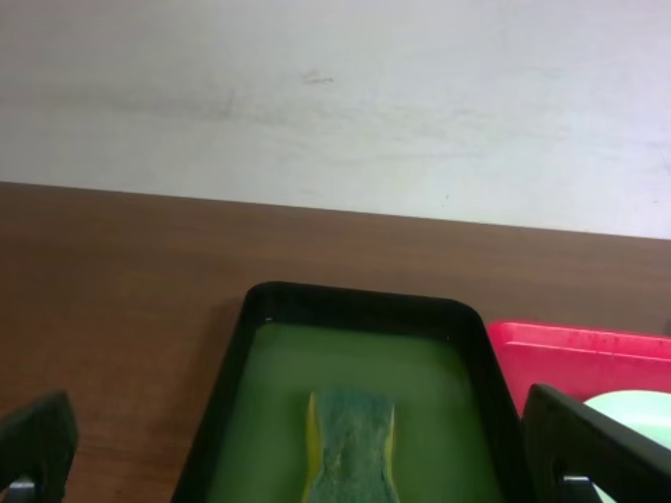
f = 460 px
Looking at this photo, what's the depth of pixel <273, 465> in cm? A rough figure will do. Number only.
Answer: 27
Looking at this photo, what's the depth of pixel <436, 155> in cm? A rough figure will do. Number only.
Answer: 60
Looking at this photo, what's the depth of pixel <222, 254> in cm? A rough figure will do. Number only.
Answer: 49
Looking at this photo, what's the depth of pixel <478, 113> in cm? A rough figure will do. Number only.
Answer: 57
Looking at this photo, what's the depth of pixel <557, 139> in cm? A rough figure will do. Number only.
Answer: 58
